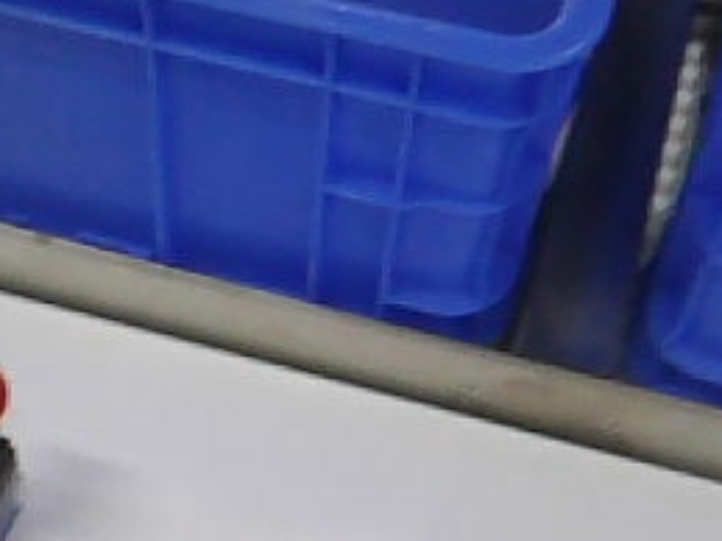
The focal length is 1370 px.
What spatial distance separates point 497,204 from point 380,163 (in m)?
0.044

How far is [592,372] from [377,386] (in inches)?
3.40

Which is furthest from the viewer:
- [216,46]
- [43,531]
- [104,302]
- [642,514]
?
[104,302]

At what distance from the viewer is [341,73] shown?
45.2cm

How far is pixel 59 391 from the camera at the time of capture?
541mm

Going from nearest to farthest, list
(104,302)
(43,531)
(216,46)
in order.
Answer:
(216,46) < (43,531) < (104,302)

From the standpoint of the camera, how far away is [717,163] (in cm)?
46.9

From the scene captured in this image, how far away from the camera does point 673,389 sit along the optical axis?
53.6 cm

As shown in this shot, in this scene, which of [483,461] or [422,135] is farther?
[483,461]

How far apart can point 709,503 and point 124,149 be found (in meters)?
0.259

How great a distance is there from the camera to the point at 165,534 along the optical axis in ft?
1.633

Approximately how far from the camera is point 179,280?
549 mm

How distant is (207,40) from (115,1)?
33mm

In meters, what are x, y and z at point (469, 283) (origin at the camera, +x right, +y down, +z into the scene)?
(0.041, 0.005, 0.524)

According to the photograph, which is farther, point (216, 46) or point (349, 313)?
point (349, 313)

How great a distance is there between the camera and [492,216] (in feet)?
1.616

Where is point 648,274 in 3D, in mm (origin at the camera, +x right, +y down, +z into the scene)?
(113, 2, 558)

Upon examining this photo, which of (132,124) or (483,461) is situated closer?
(132,124)

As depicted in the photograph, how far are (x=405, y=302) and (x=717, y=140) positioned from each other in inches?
5.11

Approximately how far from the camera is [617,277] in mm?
558

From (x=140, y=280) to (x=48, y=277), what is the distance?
0.043 m

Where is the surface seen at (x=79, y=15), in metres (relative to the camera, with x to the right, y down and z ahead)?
(-0.096, -0.086, 0.465)

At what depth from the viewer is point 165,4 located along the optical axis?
1.475 feet
